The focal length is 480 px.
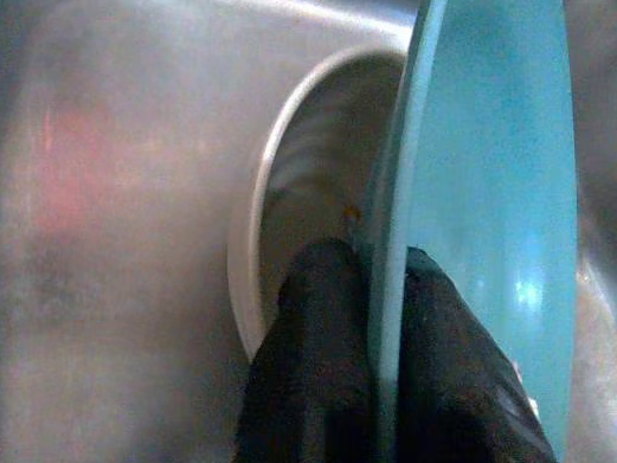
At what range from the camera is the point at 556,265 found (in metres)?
0.219

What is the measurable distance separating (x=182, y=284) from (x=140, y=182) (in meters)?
0.049

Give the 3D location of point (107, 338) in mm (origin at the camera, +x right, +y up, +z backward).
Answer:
(-74, -40, -179)

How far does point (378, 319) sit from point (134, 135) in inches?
7.13

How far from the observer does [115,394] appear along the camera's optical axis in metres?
0.173

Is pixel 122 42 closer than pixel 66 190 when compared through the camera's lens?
No

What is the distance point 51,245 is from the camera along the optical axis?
18.1cm

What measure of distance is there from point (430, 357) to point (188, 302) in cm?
14.9

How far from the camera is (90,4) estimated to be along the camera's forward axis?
0.692 ft

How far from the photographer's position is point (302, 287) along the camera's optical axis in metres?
0.072

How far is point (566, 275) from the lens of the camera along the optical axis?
22.3 cm

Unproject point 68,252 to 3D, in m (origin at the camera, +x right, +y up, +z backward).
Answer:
(-0.091, -0.008, -0.184)

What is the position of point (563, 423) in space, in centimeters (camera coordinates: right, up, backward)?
(12.0, -9.0, -21.9)

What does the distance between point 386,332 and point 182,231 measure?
0.156 metres

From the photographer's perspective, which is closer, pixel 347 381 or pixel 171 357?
pixel 347 381

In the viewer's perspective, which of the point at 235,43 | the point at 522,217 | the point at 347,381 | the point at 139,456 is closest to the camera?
the point at 347,381

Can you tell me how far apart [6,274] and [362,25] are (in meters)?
0.230

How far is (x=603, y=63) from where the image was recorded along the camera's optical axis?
27.9 centimetres

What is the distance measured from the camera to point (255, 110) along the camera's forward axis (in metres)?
0.245

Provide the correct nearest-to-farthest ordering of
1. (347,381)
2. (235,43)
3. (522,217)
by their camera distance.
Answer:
1. (347,381)
2. (522,217)
3. (235,43)

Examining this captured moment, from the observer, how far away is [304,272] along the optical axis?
0.075 metres

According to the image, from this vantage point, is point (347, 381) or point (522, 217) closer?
point (347, 381)

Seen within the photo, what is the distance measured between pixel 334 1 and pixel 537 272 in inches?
7.41
